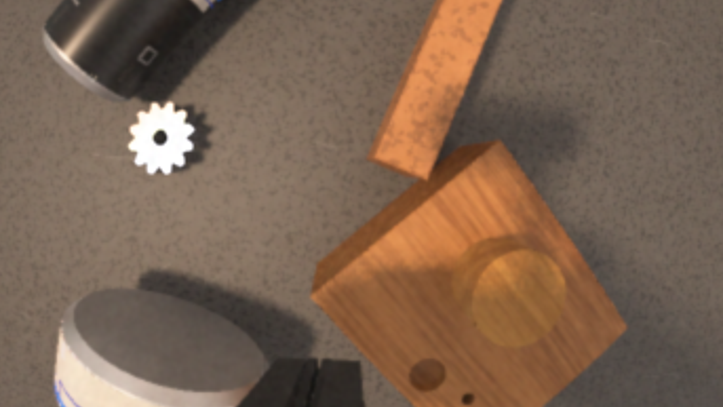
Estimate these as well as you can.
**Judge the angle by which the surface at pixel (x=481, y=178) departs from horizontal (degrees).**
0°

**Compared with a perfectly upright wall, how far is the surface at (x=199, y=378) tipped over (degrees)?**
0°

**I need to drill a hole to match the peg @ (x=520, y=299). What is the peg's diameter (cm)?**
3 centimetres

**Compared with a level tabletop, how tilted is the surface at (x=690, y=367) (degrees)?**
0°

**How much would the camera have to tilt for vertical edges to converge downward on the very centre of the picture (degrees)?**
5°

